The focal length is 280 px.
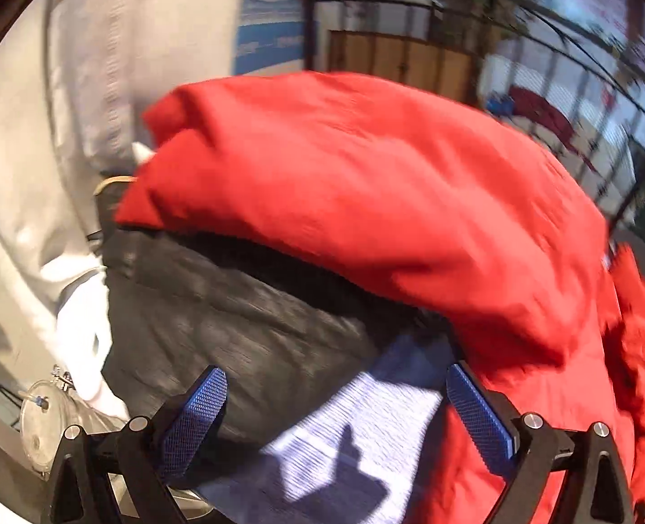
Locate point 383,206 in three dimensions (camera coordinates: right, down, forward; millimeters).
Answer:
(33, -31, 147)

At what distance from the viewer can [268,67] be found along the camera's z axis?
2.472 feet

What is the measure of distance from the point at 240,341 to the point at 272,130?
0.143 m

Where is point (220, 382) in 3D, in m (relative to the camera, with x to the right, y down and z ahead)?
(-0.042, 0.048, 0.100)

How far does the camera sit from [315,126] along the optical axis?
6.62 inches

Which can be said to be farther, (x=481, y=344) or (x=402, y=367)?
(x=402, y=367)

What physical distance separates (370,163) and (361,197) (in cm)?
2.5

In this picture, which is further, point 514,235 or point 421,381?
point 421,381

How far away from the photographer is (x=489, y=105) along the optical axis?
125.3cm

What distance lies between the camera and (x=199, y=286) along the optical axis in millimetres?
193

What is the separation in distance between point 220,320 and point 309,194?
0.105 meters

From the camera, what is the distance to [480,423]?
0.228ft

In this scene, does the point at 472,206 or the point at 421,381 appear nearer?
the point at 472,206

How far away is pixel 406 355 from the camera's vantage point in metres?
0.255

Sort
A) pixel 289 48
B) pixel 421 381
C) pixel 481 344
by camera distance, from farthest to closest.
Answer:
pixel 289 48
pixel 421 381
pixel 481 344

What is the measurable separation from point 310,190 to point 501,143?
5.56 inches

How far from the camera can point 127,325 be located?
0.553ft

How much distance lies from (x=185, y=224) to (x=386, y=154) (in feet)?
0.498

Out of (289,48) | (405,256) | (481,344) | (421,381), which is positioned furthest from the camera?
(289,48)

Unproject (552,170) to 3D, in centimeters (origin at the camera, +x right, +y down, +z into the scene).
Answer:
(17.7, -7.7, 15.3)

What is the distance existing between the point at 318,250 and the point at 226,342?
9.0cm

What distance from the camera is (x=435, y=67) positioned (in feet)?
2.247

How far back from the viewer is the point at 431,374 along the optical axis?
0.793 ft
